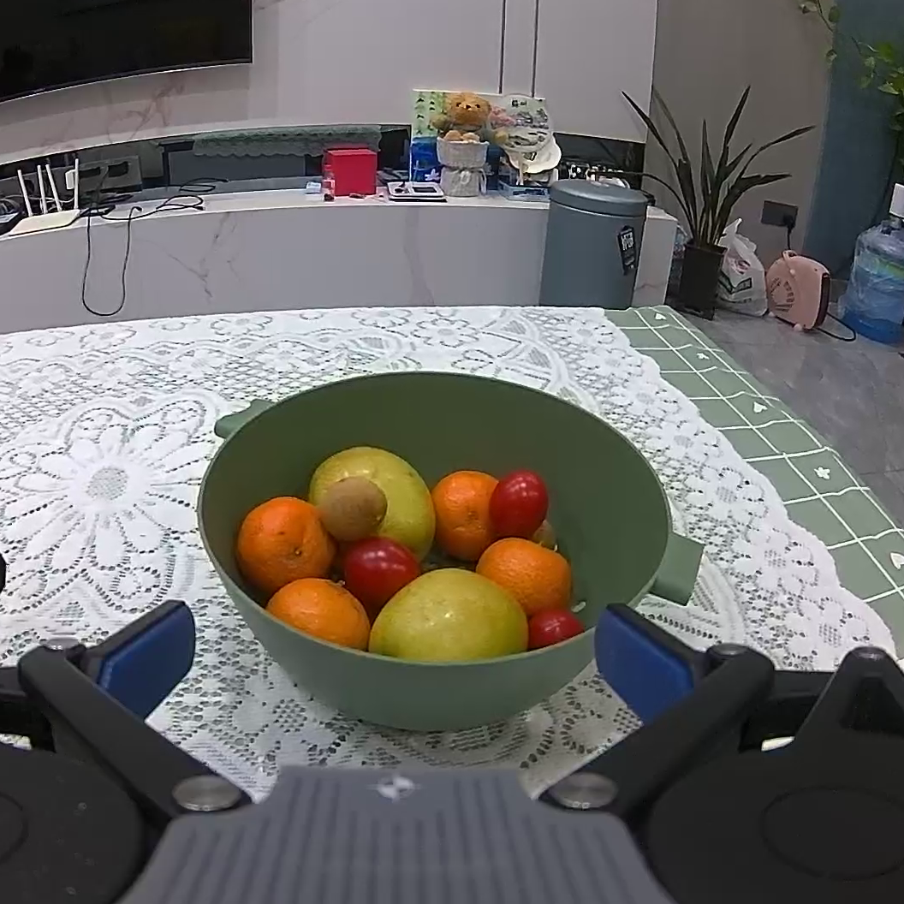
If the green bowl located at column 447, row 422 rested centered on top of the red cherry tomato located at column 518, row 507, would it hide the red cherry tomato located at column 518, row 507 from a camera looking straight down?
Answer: yes
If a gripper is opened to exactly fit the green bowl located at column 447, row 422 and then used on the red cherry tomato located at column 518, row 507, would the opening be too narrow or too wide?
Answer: too wide
